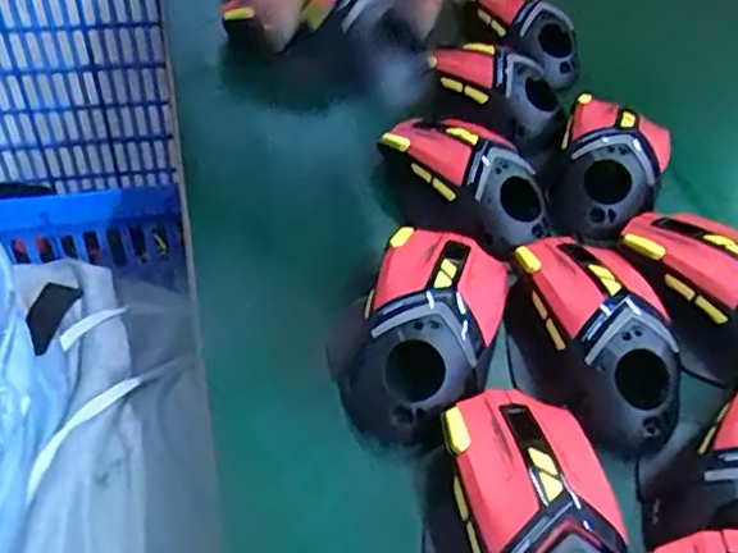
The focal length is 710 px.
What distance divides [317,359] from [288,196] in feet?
0.41

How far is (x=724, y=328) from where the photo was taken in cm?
34.2

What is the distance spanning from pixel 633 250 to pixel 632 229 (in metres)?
0.02

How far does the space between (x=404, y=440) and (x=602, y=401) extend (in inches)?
3.57

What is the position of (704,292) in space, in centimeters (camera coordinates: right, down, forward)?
(16.4, 0.8, 34.9)

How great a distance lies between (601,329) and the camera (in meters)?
0.33

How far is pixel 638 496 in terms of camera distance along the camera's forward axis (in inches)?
12.00

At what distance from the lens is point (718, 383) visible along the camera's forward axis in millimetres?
344

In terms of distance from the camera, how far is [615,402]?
12.41 inches

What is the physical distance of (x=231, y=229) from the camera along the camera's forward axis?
1.351 feet

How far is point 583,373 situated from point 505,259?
0.270ft

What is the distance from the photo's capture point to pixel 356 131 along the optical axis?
439 millimetres

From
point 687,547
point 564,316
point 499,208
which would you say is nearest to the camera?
point 687,547

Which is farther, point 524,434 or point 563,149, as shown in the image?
point 563,149

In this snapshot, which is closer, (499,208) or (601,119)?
(499,208)

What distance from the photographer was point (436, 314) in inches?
12.66

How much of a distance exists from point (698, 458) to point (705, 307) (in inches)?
3.49

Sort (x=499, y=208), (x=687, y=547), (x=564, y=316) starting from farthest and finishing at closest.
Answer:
(x=499, y=208) > (x=564, y=316) > (x=687, y=547)

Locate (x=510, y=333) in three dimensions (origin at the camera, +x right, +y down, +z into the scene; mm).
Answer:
(70, 28, 354)

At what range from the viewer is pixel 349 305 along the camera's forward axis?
37.1cm

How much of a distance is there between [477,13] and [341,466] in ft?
1.26

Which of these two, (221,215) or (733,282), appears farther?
(221,215)

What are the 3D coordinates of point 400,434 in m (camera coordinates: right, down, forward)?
(0.014, 0.068, 0.309)
